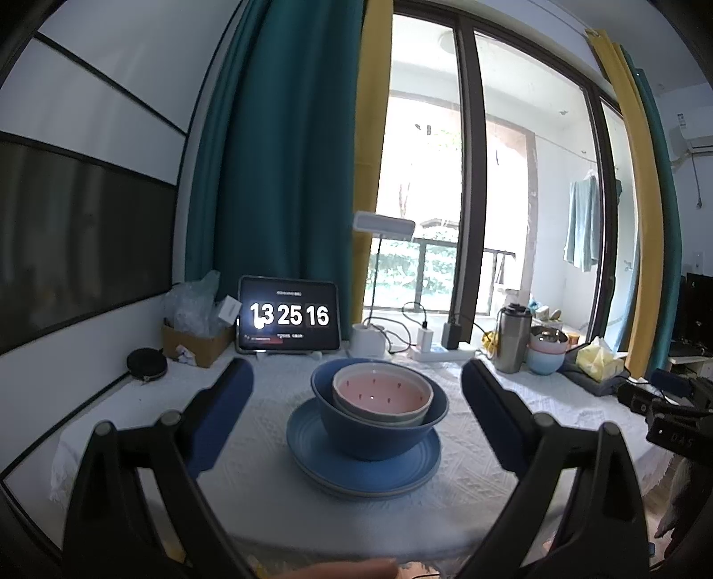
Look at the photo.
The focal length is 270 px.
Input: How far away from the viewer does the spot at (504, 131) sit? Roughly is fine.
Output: around 79 in
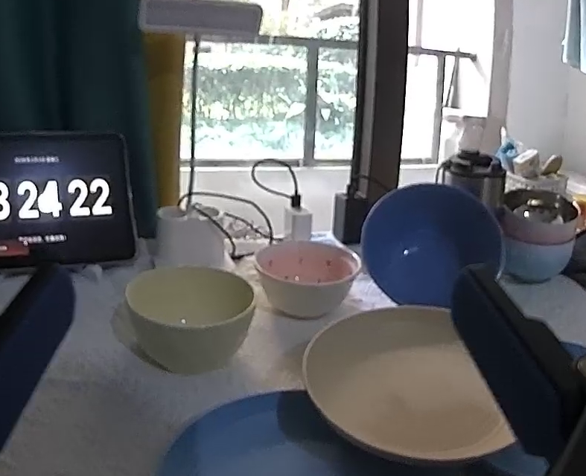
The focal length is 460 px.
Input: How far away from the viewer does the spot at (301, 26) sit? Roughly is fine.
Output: around 78 in
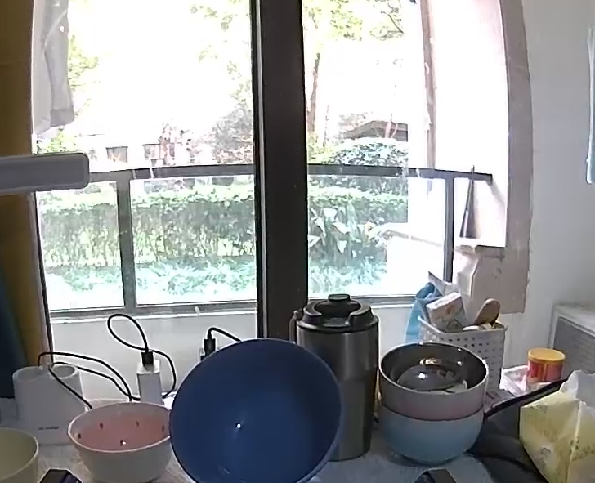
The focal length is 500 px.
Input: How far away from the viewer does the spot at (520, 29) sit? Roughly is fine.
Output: around 86 in
